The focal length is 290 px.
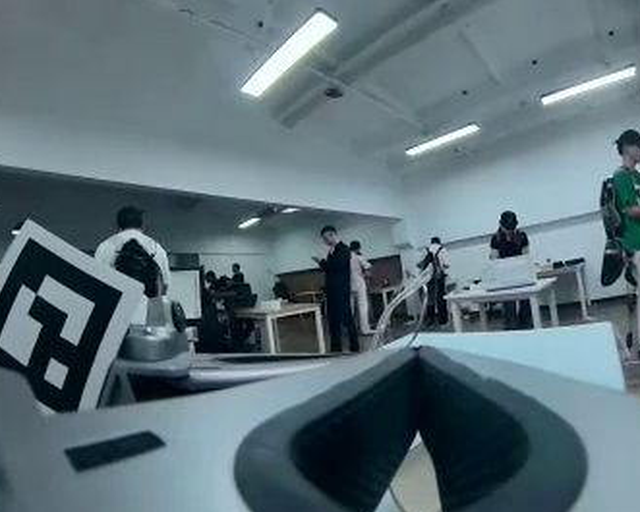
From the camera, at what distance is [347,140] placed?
4868 mm

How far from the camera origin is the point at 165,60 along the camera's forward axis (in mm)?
2977

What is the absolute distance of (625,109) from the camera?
7.558 ft

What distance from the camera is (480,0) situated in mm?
1724

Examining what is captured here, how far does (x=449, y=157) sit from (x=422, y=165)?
0.607 meters

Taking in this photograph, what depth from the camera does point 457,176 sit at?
4666 millimetres

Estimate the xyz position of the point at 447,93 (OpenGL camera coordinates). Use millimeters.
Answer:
(1665, 2261, -3380)

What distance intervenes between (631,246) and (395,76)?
3.194 m

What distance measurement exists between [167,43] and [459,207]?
485.5 cm

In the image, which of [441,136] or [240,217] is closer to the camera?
[441,136]

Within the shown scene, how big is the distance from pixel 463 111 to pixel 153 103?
4012 mm

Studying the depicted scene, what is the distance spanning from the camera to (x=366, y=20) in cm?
242.0

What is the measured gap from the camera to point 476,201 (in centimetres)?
442.2

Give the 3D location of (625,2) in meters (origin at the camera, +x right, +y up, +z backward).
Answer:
(2.866, 2.549, -1.164)

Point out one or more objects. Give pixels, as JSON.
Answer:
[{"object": "beige case", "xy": [412, 482]}]

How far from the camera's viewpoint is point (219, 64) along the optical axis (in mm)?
3111

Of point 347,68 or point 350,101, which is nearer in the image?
point 347,68

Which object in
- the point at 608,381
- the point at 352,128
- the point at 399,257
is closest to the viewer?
the point at 608,381
